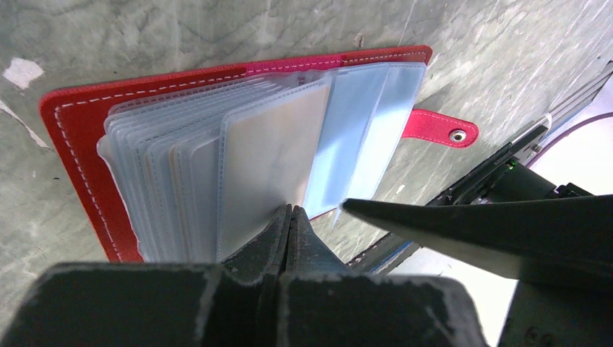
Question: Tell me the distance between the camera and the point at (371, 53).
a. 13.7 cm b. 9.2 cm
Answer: a

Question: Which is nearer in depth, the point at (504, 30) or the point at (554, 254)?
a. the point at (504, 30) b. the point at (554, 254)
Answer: b

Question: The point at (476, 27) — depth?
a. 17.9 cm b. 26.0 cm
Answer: a

